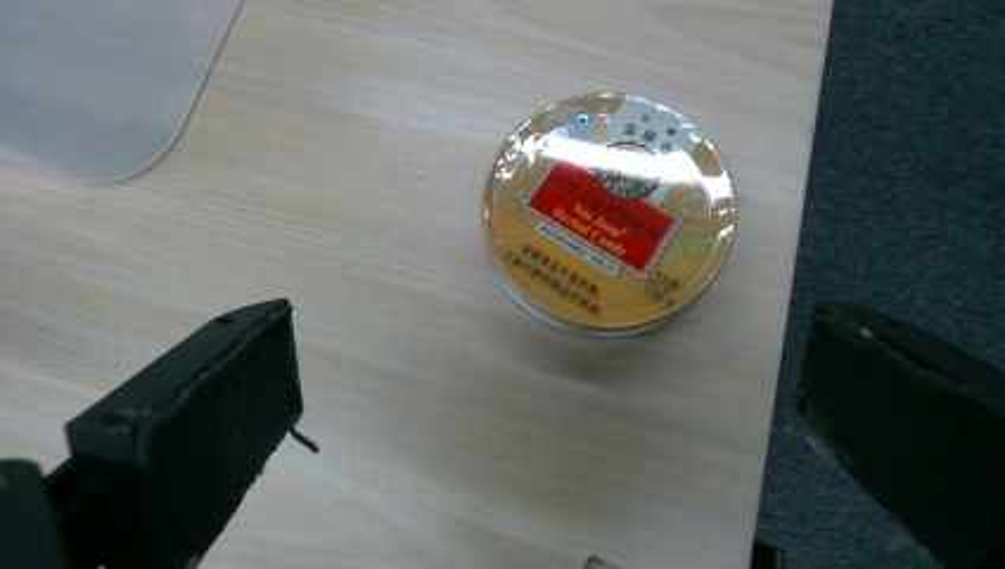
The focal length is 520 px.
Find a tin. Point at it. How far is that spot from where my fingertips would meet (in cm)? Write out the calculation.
Where the fingertips would meet: at (542, 314), depth: about 11.2 cm
Tin: at (607, 212), depth: about 14.1 cm
Forward = object depth - fingertip depth = 14.1 - 11.2 = 2.9 cm
Right of the fingertips: about 2.0 cm
Down from the fingertips: about -2.6 cm
Total distance = sqrt(forward^2 + right^2 + down^2) = sqrt(2.9^2 + 2.0^2 + (-2.6)^2) = 4.4 cm
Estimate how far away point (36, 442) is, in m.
0.163
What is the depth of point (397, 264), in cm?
16.8
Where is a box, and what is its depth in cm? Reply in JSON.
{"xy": [107, 81], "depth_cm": 19.4}
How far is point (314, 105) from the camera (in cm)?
18.5
